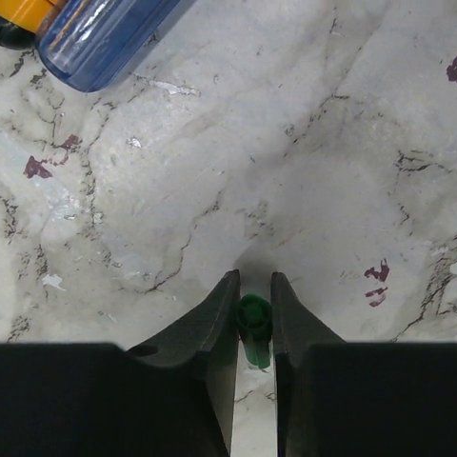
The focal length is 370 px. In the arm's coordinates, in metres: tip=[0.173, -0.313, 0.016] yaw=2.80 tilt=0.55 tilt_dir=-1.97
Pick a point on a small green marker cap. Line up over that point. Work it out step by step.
Small green marker cap: at (253, 319)
Where the gripper would land: (256, 280)
Offset right in the picture ≈ -0.001 m
Offset up in the picture ≈ -0.006 m
Picture right, in the arm's axes = (cos(yaw), sin(yaw)) = (cos(2.80), sin(2.80)) = (-0.942, 0.335)
Picture up, in the arm's axes = (-sin(yaw), cos(yaw)) = (-0.335, -0.942)
Move = offset right * picture right + offset up * picture up = -0.001 * (-0.942, 0.335) + (-0.006) * (-0.335, -0.942) = (0.003, 0.005) m
Target = tip + move = (0.173, -0.313) + (0.003, 0.005) = (0.176, -0.308) m
Distance to move = sqrt(0.003^2 + 0.005^2) = 0.006 m
Lined up already (within 0.02 m)? 0.006 < 0.02, so yes
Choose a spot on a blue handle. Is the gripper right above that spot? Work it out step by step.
Blue handle: at (109, 32)
Where the gripper would land: (256, 280)
Offset right in the picture ≈ -0.042 m
Offset up in the picture ≈ 0.086 m
Picture right, in the arm's axes = (cos(yaw), sin(yaw)) = (cos(2.80), sin(2.80)) = (-0.942, 0.335)
Picture up, in the arm's axes = (-sin(yaw), cos(yaw)) = (-0.335, -0.942)
Move = offset right * picture right + offset up * picture up = -0.042 * (-0.942, 0.335) + 0.086 * (-0.335, -0.942) = (0.011, -0.095) m
Target = tip + move = (0.173, -0.313) + (0.011, -0.095) = (0.184, -0.408) m
Distance to move = sqrt(0.011^2 + (-0.095)^2) = 0.096 m
Lined up (within 0.02 m)? 0.096 >= 0.02, so no
